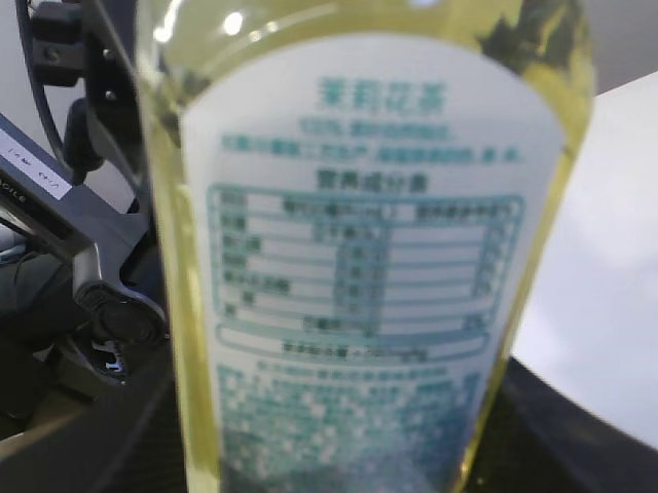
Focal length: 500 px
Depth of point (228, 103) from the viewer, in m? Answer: Approximately 0.052 m.
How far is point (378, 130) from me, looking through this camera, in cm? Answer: Approximately 5.2 cm.
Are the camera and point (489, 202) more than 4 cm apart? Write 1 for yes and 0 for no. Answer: 1
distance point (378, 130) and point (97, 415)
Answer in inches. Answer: Approximately 2.4 in.
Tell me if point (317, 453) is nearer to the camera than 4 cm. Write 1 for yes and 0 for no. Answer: 0
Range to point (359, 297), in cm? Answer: Approximately 6.1 cm.
